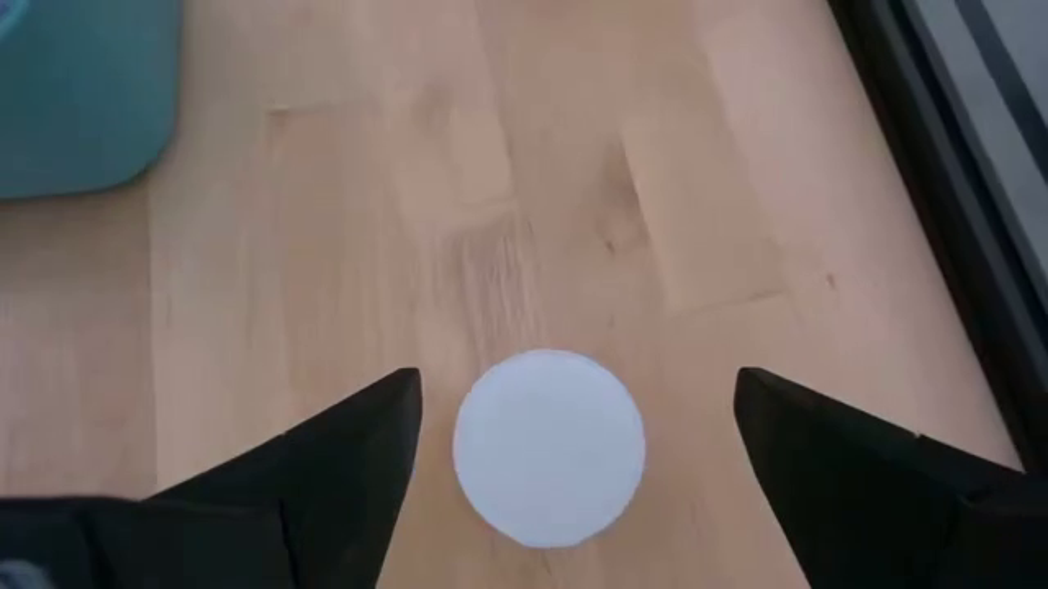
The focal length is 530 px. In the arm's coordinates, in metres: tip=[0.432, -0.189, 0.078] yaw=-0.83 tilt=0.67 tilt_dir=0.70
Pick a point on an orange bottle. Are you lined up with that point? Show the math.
Orange bottle: pixel (549, 445)
Where the gripper would land, going straight down: (569, 396)
Gap right in the picture ≈ -0.004 m
Gap up in the picture ≈ -0.011 m
Picture right, in the arm's axes = (cos(yaw), sin(yaw)) = (cos(-0.83), sin(-0.83)) = (0.675, -0.738)
Picture up, in the arm's axes = (-sin(yaw), cos(yaw)) = (0.738, 0.675)
Move = gap right · picture right + gap up · picture up = -0.004 · (0.675, -0.738) + (-0.011) · (0.738, 0.675) = (-0.011, -0.004) m
Goal = tip + move = (0.432, -0.189) + (-0.011, -0.004) = (0.421, -0.193) m
Length of the move = √((-0.011)² + (-0.004)²) = 0.012 m
Lined up (within 0.02 m)? 0.012 < 0.02, so yes
